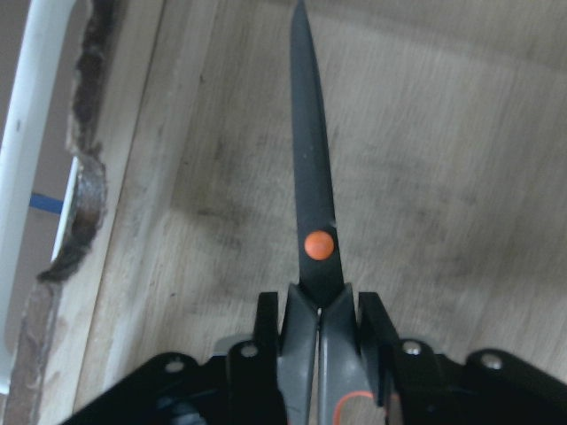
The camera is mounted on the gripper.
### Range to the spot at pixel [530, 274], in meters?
0.202 meters

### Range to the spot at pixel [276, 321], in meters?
0.126 meters

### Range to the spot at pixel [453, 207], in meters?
0.197 meters

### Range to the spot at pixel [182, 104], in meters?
0.167 meters

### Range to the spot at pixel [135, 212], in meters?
0.149 meters

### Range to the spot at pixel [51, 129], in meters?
0.169 meters

